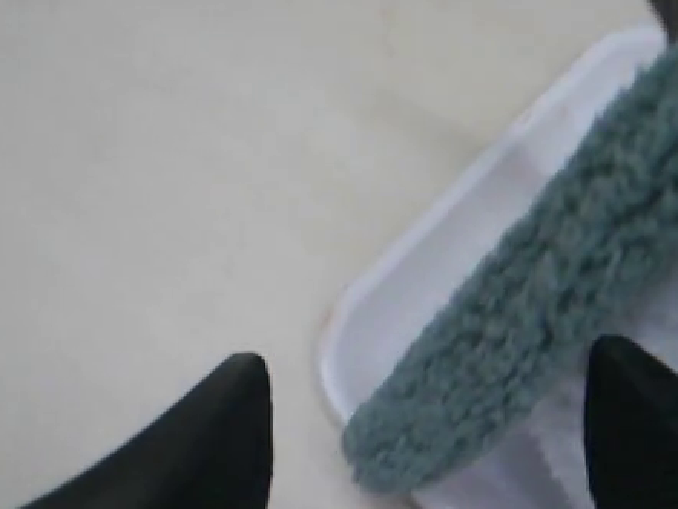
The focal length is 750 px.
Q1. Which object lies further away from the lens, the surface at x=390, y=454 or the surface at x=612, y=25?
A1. The surface at x=612, y=25.

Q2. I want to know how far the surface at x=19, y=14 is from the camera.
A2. 33.3 cm.

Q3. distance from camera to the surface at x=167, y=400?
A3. 25.1 cm.

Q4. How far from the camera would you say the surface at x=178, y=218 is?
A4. 28.2 cm.

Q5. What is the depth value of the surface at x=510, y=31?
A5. 31.0 cm.

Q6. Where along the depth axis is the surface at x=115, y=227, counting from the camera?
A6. 28.2 cm.

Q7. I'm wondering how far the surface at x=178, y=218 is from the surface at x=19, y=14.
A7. 12.9 cm.

